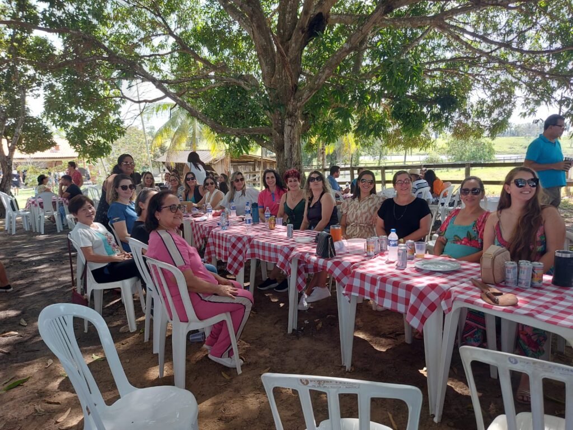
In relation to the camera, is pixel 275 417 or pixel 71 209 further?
pixel 71 209

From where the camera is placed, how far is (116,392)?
2633mm

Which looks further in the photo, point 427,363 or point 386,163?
point 386,163

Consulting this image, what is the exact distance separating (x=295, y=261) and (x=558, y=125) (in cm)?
374

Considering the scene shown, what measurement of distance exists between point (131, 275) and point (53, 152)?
37909 millimetres

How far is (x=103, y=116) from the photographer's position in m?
7.48

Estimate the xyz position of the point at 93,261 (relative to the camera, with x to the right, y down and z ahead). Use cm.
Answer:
(-191, 46, 346)

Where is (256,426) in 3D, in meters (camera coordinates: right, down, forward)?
(-0.19, 1.33, 2.21)

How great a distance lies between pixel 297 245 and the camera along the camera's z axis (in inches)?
132

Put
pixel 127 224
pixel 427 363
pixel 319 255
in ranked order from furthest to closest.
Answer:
pixel 127 224 > pixel 319 255 > pixel 427 363

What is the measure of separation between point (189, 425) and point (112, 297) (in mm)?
3652

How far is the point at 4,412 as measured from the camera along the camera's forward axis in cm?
245

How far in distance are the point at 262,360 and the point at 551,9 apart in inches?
321

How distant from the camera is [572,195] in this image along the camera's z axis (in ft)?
49.1

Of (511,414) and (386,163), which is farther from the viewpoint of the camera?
(386,163)

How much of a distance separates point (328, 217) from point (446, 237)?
1499 mm

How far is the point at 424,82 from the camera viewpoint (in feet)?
28.0

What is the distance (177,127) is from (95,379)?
2230 centimetres

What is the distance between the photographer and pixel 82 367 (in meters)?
1.65

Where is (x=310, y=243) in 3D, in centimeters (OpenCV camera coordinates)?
(23, 28, 339)

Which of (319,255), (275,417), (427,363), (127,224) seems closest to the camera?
(275,417)

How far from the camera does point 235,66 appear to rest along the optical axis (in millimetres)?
9188

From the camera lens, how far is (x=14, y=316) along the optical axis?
4.09 m
